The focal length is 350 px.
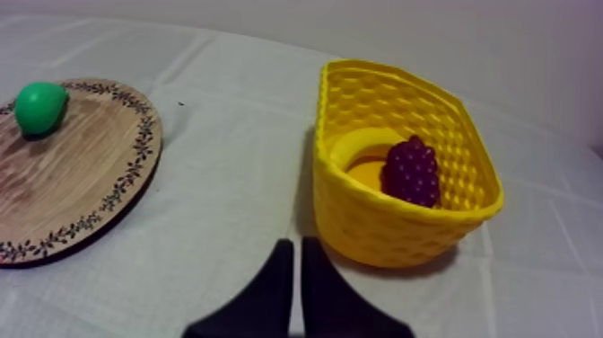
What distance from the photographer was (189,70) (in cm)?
49.6

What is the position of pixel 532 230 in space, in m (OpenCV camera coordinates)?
(0.303, 0.082, 0.405)

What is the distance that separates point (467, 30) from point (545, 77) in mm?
215

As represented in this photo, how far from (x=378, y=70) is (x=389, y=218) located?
0.21 meters

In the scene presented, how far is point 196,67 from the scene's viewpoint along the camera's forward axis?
1.659 feet

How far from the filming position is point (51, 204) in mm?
279

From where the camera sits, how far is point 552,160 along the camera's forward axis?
55.8 centimetres

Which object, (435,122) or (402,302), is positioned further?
(435,122)

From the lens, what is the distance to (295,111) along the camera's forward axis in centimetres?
47.1

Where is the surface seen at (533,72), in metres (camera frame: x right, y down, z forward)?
(0.461, -0.204, 0.598)

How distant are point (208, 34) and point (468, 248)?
55.4 cm

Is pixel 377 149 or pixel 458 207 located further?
pixel 377 149

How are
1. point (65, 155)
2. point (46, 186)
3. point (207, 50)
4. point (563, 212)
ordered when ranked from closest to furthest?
point (46, 186), point (65, 155), point (563, 212), point (207, 50)

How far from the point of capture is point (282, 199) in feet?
1.17

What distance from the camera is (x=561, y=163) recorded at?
0.56m

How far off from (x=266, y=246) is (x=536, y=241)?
35.2 cm

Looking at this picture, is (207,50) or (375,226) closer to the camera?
(375,226)

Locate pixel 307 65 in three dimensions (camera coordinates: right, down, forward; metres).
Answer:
(-0.007, -0.180, 0.578)

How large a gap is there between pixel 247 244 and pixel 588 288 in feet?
1.48

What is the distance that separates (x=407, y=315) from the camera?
288mm

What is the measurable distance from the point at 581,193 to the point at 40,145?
852 millimetres

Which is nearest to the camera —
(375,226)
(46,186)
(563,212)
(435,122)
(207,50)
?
(375,226)

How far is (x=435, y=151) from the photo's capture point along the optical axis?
0.41 m
